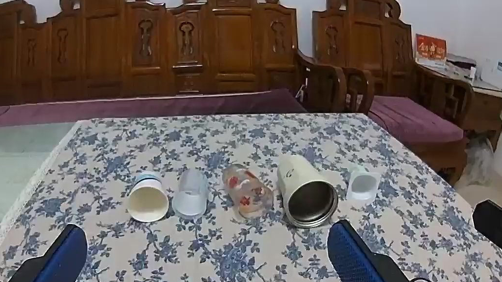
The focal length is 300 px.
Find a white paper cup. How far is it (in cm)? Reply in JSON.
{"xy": [149, 198], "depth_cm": 48.8}
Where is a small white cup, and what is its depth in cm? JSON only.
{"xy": [361, 183], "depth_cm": 52.3}
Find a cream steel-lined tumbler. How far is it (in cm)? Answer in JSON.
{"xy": [307, 198], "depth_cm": 50.3}
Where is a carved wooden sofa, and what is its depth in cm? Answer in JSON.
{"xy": [136, 53], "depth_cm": 152.0}
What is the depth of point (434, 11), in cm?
147.4
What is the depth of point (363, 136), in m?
0.801
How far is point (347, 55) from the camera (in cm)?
155.0
